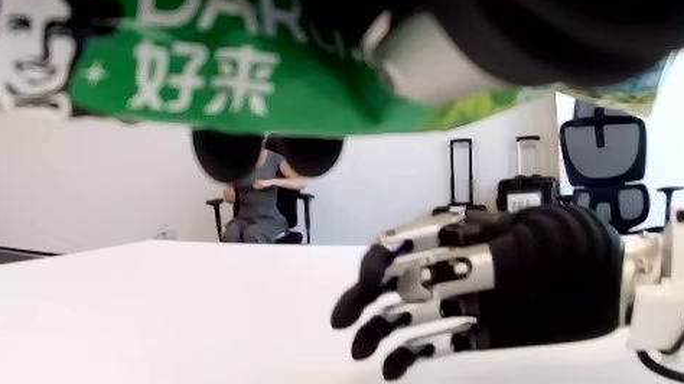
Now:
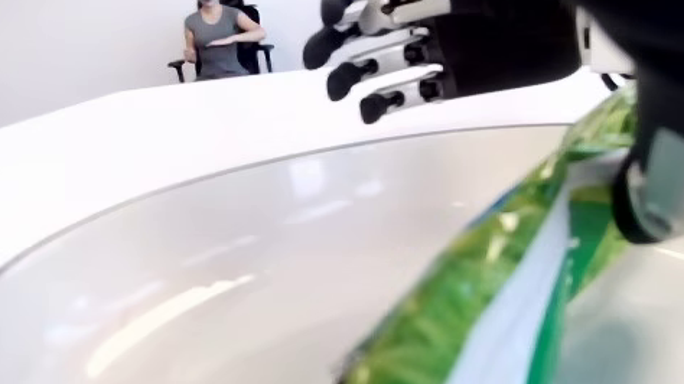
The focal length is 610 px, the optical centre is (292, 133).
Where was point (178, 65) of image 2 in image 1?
[216, 204]
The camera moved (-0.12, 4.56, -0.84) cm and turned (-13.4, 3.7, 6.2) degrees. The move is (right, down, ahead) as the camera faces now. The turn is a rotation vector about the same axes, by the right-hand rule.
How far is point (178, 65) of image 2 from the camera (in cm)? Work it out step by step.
In image 1: (216, 204)
Lens distortion: small
Without the rotation = (216, 204) rotated by (13.4, -3.7, -6.2) degrees = (176, 71)
Parallax in y = 71 - 65 = 6 px, too small to triangulate
Estimated depth ~ 341.8 cm
